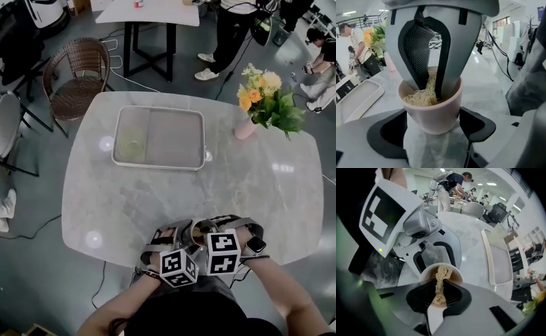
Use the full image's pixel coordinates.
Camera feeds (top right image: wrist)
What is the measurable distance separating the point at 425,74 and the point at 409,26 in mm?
73

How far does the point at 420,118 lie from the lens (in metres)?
0.078

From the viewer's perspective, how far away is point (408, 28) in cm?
5.5

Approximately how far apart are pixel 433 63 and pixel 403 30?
1.094 ft

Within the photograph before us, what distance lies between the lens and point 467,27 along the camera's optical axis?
50 mm

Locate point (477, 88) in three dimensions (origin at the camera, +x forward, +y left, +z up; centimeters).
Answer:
(19.1, -11.0, -1.5)

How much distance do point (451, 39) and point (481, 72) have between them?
0.828ft

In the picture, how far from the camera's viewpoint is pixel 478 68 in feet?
0.945

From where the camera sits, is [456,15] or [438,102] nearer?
[456,15]

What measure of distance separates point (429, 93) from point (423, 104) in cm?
1.9

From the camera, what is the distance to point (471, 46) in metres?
0.060

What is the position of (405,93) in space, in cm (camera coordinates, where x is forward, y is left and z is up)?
(9.7, 5.6, -1.7)

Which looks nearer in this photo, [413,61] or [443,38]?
[443,38]

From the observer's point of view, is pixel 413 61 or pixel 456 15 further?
pixel 413 61

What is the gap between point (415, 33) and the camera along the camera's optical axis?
0.072 m

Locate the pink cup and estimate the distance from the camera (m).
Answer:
[433,111], 0.068 m

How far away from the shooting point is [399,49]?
6.9 cm

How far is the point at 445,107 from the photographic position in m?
0.066
